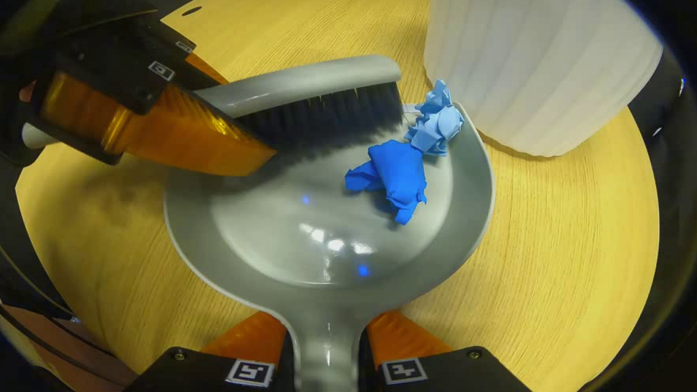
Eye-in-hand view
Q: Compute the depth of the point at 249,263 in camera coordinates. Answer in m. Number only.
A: 0.143
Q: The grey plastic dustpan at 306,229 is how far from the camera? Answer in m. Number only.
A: 0.156
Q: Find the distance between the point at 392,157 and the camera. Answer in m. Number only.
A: 0.144
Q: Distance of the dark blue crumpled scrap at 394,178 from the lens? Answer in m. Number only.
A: 0.141
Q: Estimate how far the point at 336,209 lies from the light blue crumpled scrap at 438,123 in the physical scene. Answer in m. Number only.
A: 0.090
